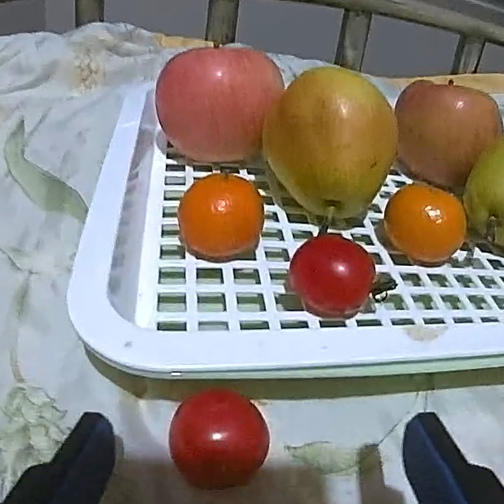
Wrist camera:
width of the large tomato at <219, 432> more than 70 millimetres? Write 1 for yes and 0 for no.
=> 0
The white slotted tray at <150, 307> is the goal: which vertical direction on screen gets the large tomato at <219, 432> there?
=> Up.
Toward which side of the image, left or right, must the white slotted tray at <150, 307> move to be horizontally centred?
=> Right.
